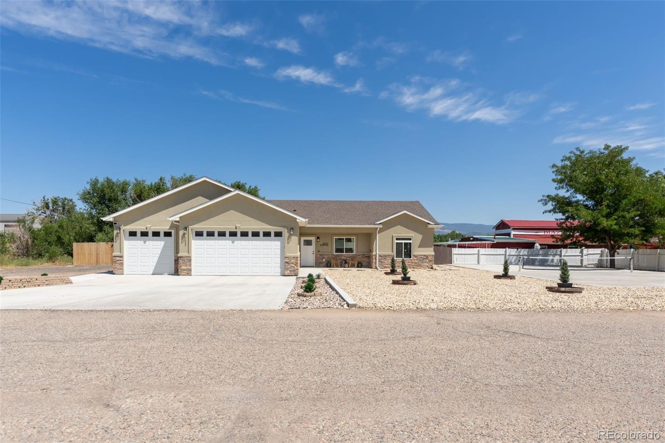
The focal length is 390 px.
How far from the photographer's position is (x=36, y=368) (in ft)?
16.9

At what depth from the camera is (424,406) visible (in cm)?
404

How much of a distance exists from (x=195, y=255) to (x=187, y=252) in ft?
1.32

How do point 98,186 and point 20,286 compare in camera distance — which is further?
point 98,186

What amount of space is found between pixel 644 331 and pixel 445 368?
5109 millimetres

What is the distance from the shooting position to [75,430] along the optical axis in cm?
349

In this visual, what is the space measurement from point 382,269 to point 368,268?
36.6 inches

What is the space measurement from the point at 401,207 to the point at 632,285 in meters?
14.8

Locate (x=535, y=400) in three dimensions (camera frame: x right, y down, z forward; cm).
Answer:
(220, 195, 419)

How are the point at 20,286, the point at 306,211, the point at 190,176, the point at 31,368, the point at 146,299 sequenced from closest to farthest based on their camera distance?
the point at 31,368
the point at 146,299
the point at 20,286
the point at 306,211
the point at 190,176

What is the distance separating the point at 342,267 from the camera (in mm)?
24859

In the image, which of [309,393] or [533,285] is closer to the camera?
[309,393]

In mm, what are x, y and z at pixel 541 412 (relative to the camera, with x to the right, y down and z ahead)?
(2119, 1933, 3908)

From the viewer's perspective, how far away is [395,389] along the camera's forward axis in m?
4.50

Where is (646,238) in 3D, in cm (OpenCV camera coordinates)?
(2165, 116, 2659)

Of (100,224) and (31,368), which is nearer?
(31,368)

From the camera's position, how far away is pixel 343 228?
80.6 ft

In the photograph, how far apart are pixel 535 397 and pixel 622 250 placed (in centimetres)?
3181

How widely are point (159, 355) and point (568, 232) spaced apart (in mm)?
30624

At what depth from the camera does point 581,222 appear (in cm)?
2803

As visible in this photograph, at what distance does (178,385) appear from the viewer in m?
4.59

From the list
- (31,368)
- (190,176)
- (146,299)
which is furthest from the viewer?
(190,176)

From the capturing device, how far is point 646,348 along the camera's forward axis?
20.7 feet
